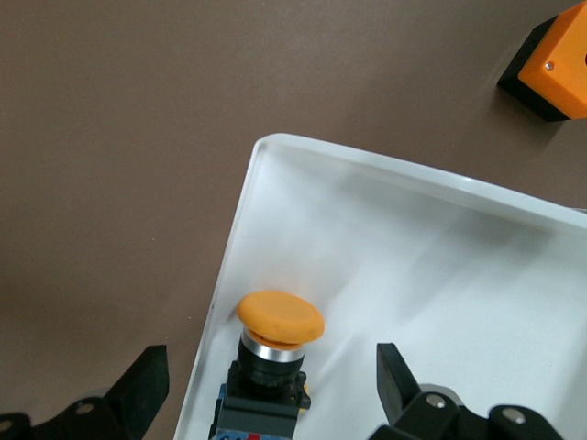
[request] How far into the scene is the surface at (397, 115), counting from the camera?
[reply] 14.6 inches
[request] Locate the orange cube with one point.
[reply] (554, 68)
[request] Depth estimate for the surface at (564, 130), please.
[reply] 15.2 inches
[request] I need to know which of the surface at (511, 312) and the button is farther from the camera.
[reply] the surface at (511, 312)
